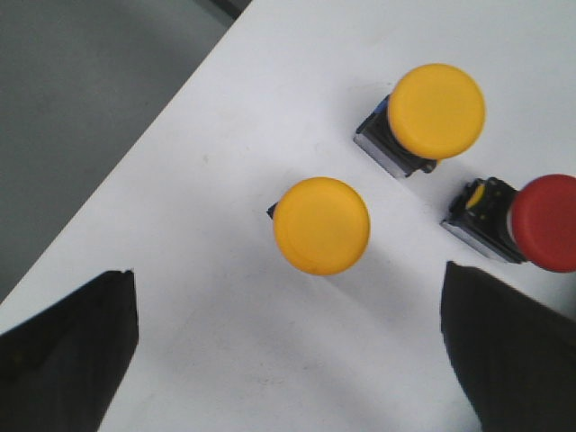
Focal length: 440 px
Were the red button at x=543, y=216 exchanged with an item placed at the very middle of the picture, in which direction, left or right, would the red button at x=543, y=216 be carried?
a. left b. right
a
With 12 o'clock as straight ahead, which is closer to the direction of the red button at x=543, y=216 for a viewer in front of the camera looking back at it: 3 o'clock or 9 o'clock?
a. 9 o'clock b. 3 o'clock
a
